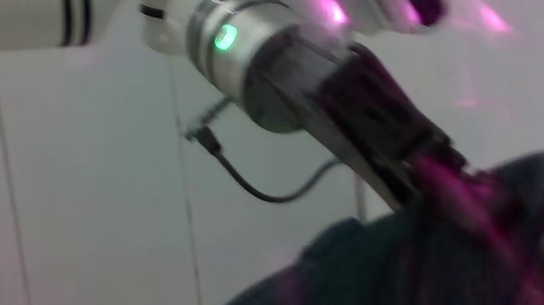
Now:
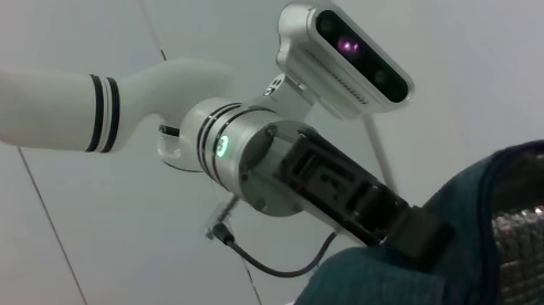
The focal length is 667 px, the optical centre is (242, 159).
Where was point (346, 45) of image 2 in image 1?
moved
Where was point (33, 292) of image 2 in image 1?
out of view
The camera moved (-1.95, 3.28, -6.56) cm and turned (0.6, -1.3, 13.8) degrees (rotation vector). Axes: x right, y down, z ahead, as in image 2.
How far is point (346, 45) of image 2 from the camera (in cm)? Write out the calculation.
Match in image 1: it moved, so can't triangulate
Depth by eye ≈ 40.4 cm
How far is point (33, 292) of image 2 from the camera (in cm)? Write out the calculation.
Match in image 1: out of view, so can't triangulate
Depth by eye ≈ 147.9 cm
